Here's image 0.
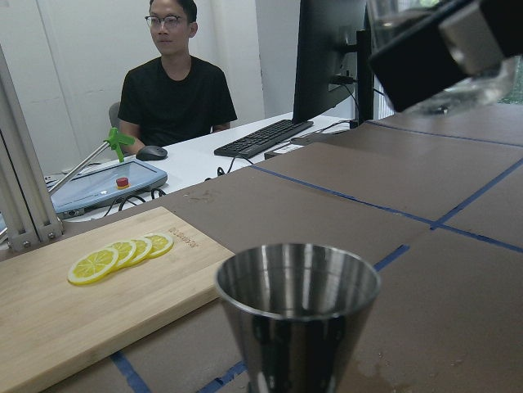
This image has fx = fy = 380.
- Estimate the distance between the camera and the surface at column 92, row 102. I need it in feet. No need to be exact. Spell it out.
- Eight feet.
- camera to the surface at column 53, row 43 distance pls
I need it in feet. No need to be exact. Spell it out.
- Seven feet.
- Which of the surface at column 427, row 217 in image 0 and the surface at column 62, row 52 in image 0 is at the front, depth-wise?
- The surface at column 427, row 217 in image 0.
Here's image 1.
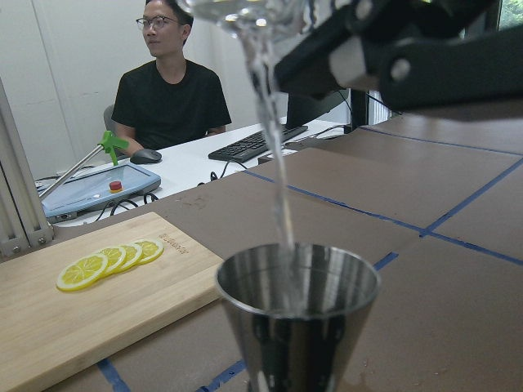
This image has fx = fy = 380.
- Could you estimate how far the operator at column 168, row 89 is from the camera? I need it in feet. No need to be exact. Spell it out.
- Five feet.
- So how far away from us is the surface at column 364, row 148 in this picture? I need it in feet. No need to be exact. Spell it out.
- Three feet.
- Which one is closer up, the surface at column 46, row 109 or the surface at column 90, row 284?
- The surface at column 90, row 284.
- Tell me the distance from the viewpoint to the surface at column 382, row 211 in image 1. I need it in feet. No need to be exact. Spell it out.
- Two feet.
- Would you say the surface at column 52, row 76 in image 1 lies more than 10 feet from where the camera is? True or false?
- False.
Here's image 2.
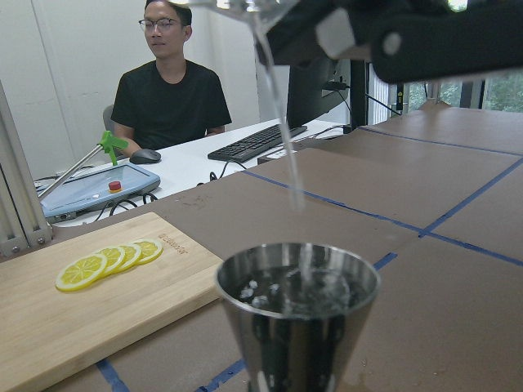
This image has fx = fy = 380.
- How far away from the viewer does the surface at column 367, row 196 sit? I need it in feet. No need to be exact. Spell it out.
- Two feet.
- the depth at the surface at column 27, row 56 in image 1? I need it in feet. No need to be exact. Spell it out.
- Seven feet.
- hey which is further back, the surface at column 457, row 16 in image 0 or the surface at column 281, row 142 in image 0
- The surface at column 281, row 142 in image 0.
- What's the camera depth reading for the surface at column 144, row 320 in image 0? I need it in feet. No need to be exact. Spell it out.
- One foot.
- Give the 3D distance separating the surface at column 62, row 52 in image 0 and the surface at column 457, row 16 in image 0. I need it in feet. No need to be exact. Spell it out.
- Eight feet.
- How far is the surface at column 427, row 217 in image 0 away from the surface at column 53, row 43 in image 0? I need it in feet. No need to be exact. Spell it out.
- Eight feet.
